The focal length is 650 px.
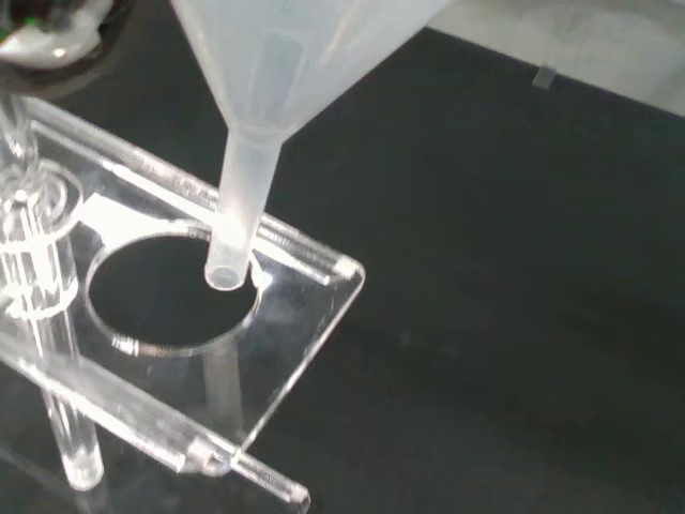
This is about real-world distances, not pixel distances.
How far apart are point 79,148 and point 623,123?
589 millimetres

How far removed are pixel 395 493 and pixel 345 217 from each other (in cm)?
21.6

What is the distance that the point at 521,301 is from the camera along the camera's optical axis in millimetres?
464

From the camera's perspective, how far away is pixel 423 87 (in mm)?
649

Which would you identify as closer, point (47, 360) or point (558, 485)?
point (47, 360)

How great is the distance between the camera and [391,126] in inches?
23.27

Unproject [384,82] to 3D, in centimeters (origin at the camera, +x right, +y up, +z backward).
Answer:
(3.9, 17.2, -64.3)

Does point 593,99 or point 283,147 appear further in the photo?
point 593,99

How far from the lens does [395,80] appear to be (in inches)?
25.58

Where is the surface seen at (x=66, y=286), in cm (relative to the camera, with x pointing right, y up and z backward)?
(-7.5, -0.8, -17.8)

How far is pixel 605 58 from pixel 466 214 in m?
0.576

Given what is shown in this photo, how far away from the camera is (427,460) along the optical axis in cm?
36.4

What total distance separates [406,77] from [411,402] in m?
0.378

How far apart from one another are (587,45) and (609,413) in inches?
27.41

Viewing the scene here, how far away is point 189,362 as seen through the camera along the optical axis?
16.7 centimetres

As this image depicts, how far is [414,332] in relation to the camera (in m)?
0.427

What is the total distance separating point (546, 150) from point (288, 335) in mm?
488

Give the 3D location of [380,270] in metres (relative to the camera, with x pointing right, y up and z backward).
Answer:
(0.025, -0.009, -0.462)

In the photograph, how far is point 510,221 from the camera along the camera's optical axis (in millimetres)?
525

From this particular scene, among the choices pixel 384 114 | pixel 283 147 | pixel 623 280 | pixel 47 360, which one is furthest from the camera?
pixel 384 114

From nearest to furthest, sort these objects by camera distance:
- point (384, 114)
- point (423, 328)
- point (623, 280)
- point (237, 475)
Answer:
point (237, 475), point (423, 328), point (623, 280), point (384, 114)

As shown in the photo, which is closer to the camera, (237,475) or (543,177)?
(237,475)

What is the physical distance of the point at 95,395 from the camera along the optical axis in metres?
0.158
